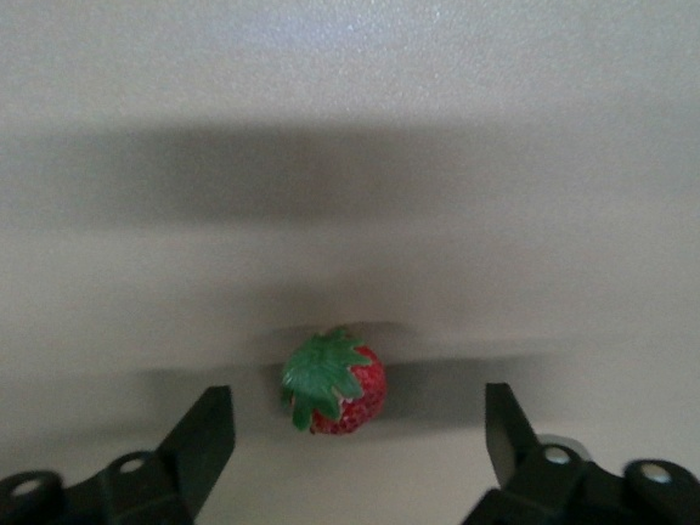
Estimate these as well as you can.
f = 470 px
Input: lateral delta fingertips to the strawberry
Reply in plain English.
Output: Maybe 7 millimeters left.
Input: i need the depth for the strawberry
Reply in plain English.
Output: Approximately 144 millimeters.
